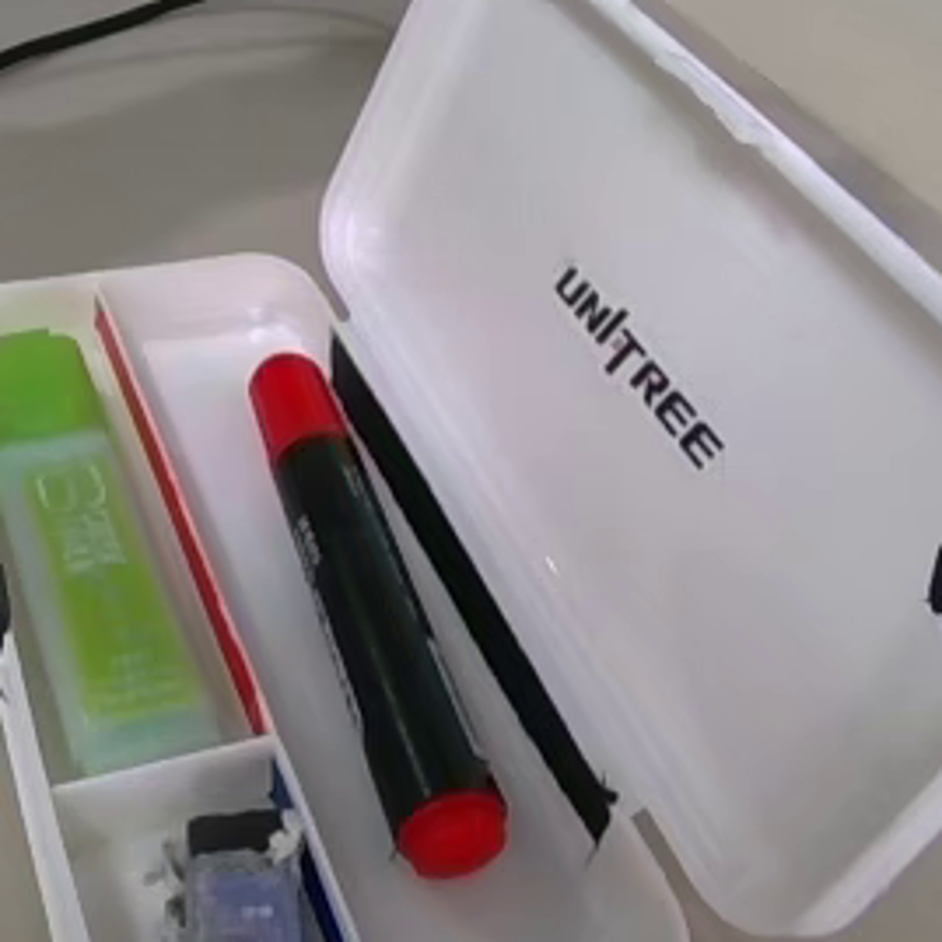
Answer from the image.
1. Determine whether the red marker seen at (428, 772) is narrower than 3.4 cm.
Yep
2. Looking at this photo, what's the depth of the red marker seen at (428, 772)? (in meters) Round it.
About 0.22 m.
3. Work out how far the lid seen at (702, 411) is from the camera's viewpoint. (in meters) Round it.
Roughly 0.22 m from the viewpoint.
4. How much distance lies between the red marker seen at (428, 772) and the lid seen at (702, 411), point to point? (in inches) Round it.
roughly 3 in
